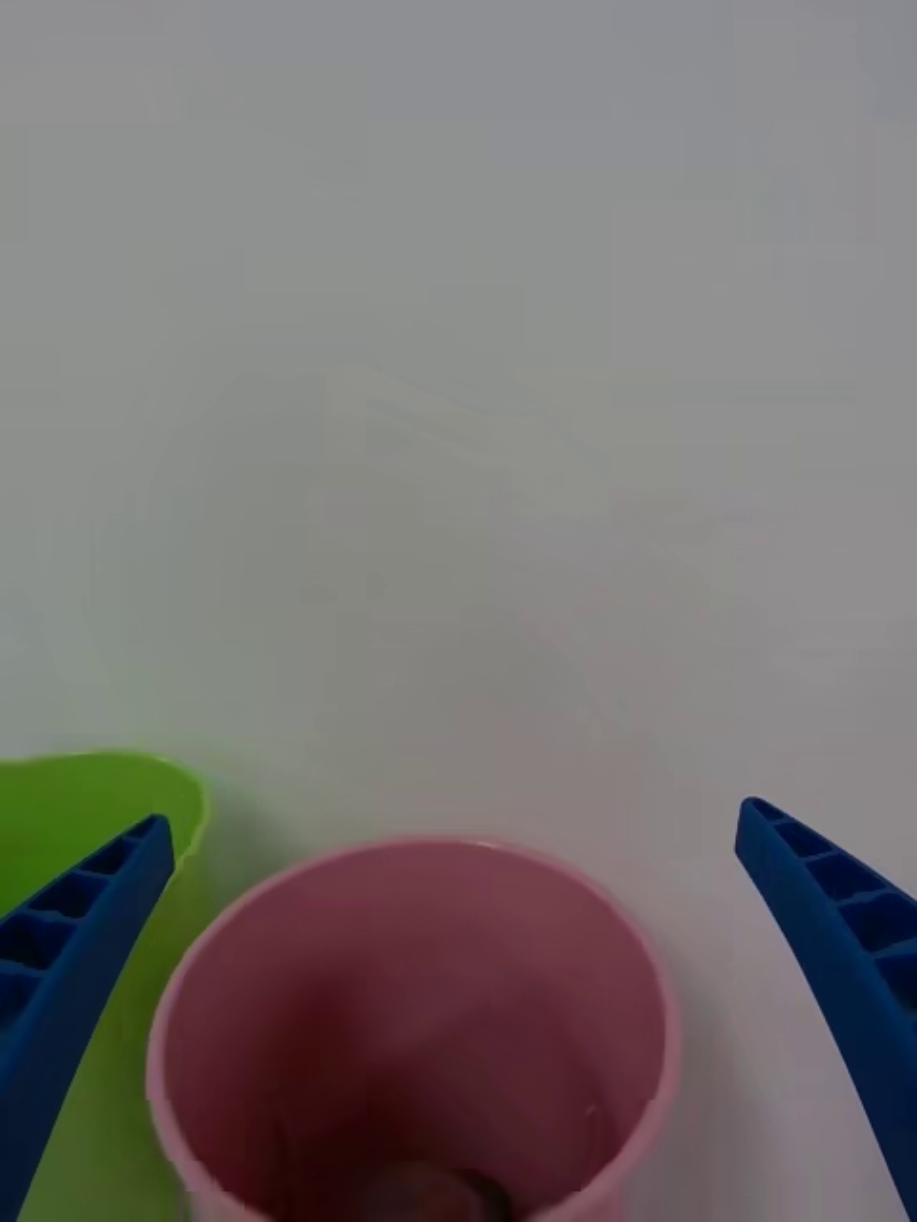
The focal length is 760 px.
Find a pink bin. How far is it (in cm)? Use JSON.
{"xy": [409, 1011], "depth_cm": 33.0}
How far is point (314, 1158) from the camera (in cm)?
31.6
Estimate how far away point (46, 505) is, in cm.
41.5
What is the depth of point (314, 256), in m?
0.304
